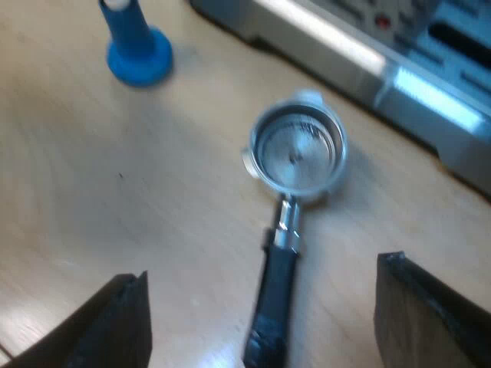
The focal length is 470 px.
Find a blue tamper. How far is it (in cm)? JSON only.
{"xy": [136, 46], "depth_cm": 34.5}
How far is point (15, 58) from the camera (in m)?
0.386
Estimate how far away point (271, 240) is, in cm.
29.4
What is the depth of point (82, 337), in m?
0.080
